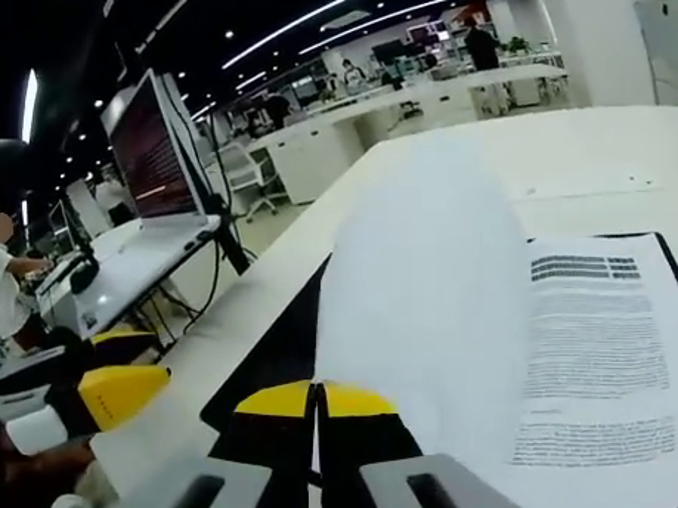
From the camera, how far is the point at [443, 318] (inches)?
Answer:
11 in.
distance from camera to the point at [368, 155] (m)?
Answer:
0.96 m.
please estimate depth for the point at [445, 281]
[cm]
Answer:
33 cm.
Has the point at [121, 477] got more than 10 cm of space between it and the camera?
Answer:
Yes.
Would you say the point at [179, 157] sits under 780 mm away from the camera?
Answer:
Yes.
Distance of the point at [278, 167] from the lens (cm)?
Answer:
281 cm.
